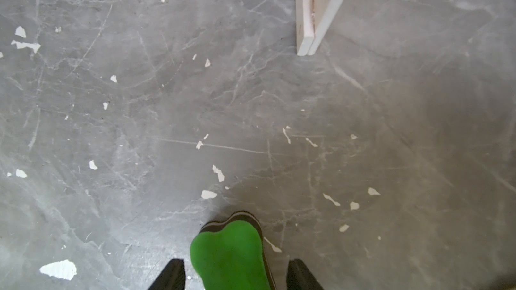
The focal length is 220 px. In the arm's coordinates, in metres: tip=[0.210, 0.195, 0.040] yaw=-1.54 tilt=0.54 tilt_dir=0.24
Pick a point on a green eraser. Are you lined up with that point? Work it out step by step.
Green eraser: pixel (237, 286)
Spot straight below the gripper: (236, 255)
Gap right in the picture ≈ 0.001 m
Gap up in the picture ≈ -0.015 m
Picture right, in the arm's axes = (cos(yaw), sin(yaw)) = (cos(-1.54), sin(-1.54)) = (0.031, -1.000)
Picture up, in the arm's axes = (-sin(yaw), cos(yaw)) = (1.000, 0.031)
Move = gap right × picture right + gap up × picture up = 0.001 × (0.031, -1.000) + (-0.015) × (1.000, 0.031) = (-0.015, -0.001) m
Goal = tip + move = (0.210, 0.195) + (-0.015, -0.001) = (0.195, 0.194) m
Length of the move = √((-0.015)² + (-0.001)²) = 0.015 m
Lined up (within 0.02 m)? 0.015 < 0.02, so yes
